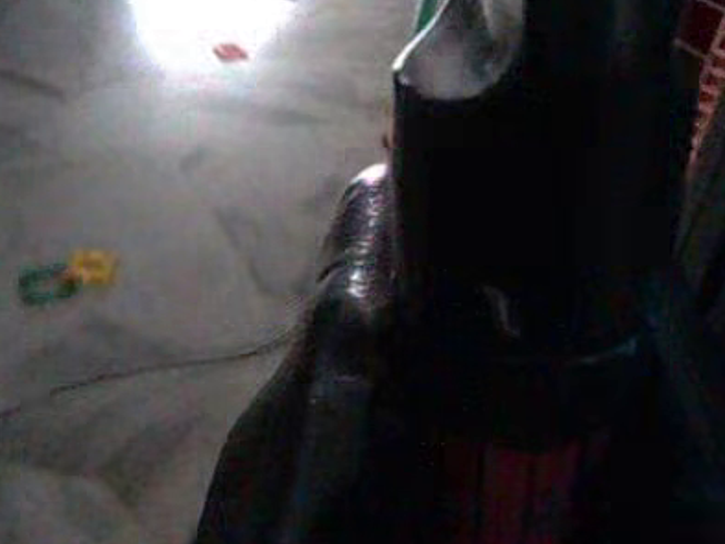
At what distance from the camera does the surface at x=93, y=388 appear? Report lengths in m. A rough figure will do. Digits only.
1.06
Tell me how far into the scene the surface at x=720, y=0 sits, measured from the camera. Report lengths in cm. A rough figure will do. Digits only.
71
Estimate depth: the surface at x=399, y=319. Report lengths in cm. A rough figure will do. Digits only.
7
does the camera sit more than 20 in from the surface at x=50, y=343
yep
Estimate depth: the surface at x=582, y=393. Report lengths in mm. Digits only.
61
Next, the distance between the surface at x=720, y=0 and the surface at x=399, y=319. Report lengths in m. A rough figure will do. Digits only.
0.78
